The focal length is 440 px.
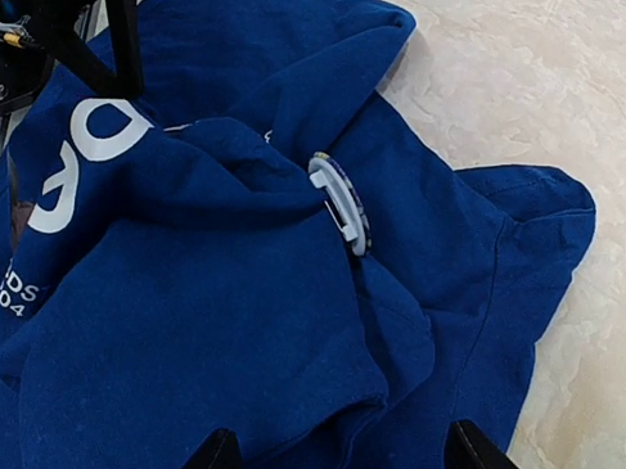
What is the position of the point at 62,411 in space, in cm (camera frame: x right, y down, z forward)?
(-7.1, 5.0, 10.3)

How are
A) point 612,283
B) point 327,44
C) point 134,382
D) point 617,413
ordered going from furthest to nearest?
1. point 327,44
2. point 612,283
3. point 617,413
4. point 134,382

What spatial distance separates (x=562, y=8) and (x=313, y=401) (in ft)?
1.226

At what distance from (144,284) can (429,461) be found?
12.4 centimetres

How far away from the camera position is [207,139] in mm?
159

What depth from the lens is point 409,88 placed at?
25.1 cm

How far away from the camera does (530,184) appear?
0.663ft

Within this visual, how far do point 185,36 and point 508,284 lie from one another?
0.251 m

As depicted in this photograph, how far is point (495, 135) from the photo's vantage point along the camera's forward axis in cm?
23.3

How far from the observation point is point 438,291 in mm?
180

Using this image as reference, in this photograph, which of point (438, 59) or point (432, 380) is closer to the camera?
point (432, 380)

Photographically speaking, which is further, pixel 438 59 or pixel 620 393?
pixel 438 59

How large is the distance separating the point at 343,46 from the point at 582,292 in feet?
0.592

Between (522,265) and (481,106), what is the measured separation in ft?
0.371

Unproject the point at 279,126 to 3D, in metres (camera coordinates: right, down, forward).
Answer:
(-0.016, -0.052, 0.209)

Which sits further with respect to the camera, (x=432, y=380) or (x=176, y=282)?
(x=432, y=380)

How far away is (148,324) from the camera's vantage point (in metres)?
0.115

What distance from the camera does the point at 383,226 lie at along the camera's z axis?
0.198m

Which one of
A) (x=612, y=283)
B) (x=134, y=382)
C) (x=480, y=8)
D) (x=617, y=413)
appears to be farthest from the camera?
(x=480, y=8)

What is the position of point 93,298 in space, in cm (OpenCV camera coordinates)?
(-6.3, 1.9, 11.4)

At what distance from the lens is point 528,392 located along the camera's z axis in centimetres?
16.9

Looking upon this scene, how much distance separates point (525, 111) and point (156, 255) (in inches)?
9.00

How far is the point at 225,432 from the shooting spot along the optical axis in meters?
0.094
